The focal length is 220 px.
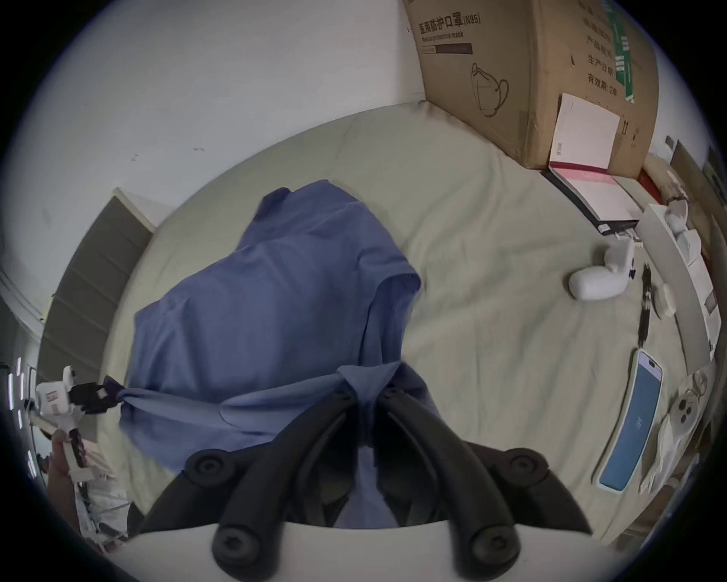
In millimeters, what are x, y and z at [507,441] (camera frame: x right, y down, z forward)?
(117, 122, 119)

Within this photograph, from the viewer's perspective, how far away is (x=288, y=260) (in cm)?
25.0

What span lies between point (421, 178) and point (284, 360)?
12.38 inches

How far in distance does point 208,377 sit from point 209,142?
0.922 meters

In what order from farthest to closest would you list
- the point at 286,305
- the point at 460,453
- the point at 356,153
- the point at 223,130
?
the point at 223,130, the point at 356,153, the point at 286,305, the point at 460,453

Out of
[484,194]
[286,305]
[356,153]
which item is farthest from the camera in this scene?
[356,153]

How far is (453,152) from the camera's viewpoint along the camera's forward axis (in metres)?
0.324

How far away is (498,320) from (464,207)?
6.13 inches

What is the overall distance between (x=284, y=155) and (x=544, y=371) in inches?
28.78

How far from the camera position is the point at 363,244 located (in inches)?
9.29

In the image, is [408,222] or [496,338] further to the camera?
[408,222]

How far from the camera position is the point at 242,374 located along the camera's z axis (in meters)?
0.205

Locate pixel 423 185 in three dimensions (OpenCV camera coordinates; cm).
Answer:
(9.0, -15.7, 28.7)

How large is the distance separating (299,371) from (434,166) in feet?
1.173

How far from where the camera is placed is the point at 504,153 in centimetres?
30.0

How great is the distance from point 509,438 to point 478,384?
57 mm

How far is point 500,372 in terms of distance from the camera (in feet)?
0.491

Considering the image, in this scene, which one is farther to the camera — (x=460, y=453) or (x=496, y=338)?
(x=496, y=338)

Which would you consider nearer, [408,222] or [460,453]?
[460,453]

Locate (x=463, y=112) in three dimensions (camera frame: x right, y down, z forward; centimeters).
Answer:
(26.0, -46.4, 39.1)

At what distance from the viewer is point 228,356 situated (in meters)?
0.220

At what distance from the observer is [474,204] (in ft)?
0.808

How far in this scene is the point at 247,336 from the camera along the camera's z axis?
0.225 metres
